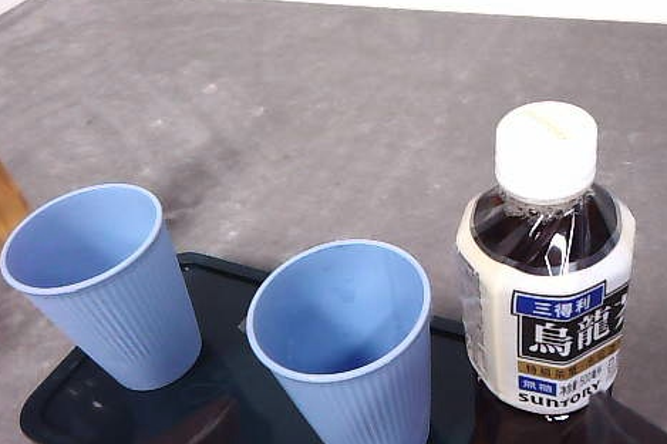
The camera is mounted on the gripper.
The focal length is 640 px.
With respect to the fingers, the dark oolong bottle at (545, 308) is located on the right.
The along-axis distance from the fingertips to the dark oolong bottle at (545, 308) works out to 0.083 m.
